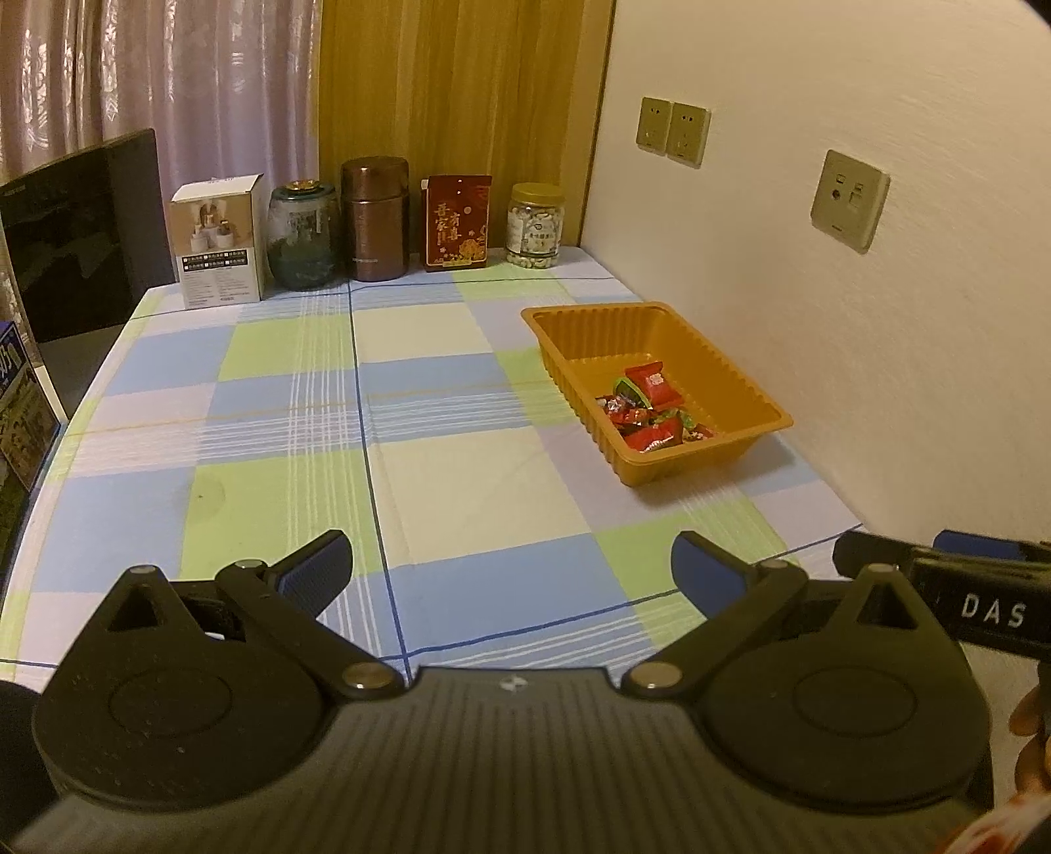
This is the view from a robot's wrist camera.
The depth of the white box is 22.6 inches.
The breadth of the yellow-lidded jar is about 3.8 inches.
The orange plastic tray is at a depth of 24.1 inches.
